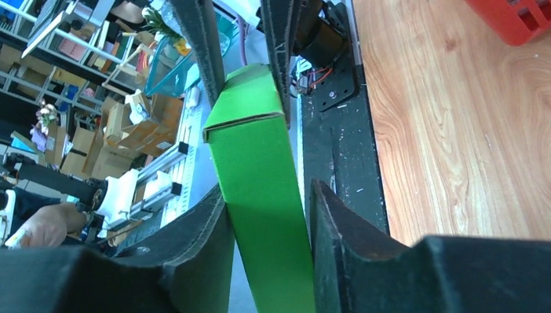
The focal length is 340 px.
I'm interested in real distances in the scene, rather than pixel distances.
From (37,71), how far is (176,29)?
12.238 feet

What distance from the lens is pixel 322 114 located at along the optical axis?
51.0cm

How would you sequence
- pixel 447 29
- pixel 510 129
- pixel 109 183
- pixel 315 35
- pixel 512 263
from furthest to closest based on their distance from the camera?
pixel 109 183 → pixel 315 35 → pixel 447 29 → pixel 510 129 → pixel 512 263

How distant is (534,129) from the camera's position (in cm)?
29.6

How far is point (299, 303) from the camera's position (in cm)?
12.6

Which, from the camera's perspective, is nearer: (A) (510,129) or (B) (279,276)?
(B) (279,276)

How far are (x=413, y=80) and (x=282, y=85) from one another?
1.032 ft

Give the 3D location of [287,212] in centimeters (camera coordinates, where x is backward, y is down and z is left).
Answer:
(-11.4, 1.9, -0.4)

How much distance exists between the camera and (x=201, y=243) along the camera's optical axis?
0.080 metres

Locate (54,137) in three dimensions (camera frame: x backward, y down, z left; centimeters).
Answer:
(-305.1, -17.7, 203.1)

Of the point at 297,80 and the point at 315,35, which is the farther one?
the point at 297,80

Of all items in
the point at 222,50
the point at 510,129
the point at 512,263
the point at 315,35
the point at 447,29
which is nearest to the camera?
the point at 512,263

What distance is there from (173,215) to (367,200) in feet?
1.751

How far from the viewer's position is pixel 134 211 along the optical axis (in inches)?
35.23

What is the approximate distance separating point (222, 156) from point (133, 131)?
2.384 m

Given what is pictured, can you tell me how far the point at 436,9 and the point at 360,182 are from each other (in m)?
0.239

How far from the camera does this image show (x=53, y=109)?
318.1 centimetres

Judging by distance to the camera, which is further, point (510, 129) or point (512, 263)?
point (510, 129)

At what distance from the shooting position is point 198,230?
8.7cm

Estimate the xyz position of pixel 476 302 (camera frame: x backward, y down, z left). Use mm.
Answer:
(-31, 13, -18)

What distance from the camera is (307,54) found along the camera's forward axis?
19.79 inches

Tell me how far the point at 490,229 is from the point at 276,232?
0.871ft

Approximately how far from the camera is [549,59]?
30.5 cm
